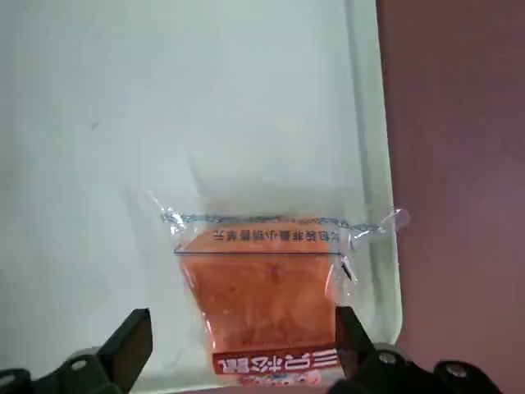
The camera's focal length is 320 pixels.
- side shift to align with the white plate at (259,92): 0.6 cm right
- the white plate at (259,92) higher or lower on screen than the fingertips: higher
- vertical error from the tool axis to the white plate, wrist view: 11.2 cm up
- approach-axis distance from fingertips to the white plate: 4.2 cm
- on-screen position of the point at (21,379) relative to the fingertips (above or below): below
